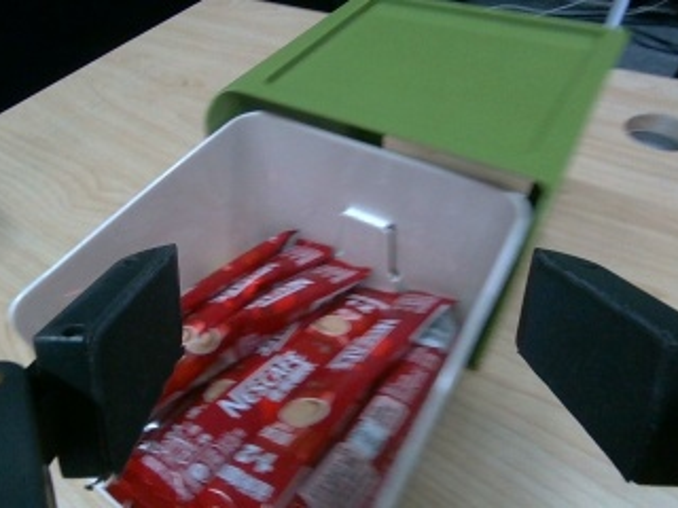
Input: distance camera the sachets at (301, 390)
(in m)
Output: about 0.164 metres
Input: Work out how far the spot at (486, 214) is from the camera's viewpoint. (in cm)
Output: about 17.5 centimetres
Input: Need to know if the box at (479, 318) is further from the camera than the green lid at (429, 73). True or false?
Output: false
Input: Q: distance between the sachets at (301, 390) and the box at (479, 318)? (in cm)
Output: about 6.8 centimetres
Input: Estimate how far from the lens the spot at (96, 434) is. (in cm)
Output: about 6.4 centimetres
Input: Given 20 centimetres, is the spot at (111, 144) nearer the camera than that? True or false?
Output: false
